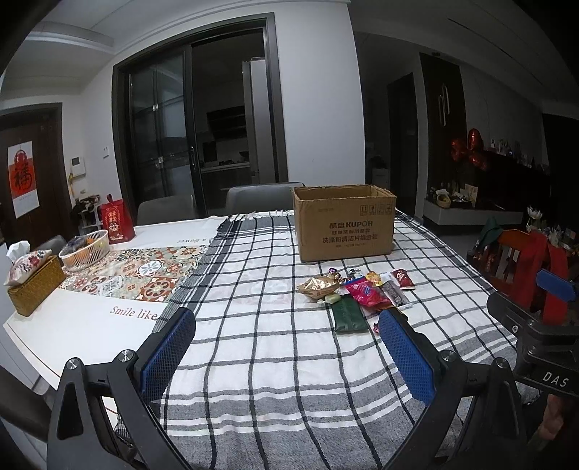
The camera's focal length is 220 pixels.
- Which is closest to the camera between point (256, 417) and point (227, 65)?
1. point (227, 65) 2. point (256, 417)
- 2. point (256, 417)
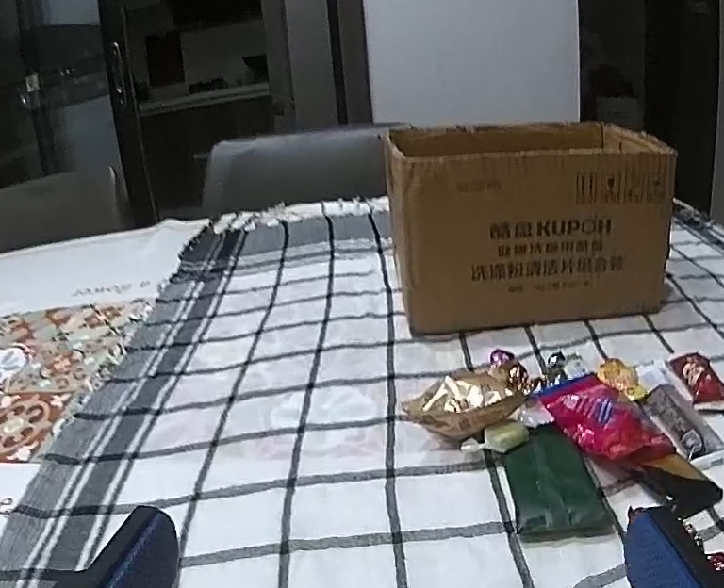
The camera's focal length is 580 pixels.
- Which is closest to the camera between point (366, 547) and point (703, 12)?
1. point (703, 12) 2. point (366, 547)
- 2. point (366, 547)
